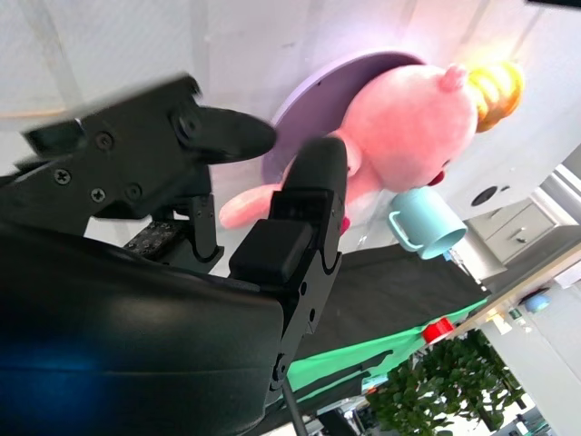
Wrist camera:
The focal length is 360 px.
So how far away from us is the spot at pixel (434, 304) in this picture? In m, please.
1.075 metres
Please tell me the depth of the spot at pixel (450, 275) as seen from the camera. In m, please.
1.158 metres
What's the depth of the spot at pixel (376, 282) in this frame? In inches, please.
40.8 inches
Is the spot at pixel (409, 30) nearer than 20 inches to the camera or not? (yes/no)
yes
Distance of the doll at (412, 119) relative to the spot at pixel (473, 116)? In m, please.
0.049 metres
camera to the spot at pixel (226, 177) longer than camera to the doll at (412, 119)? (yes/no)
yes
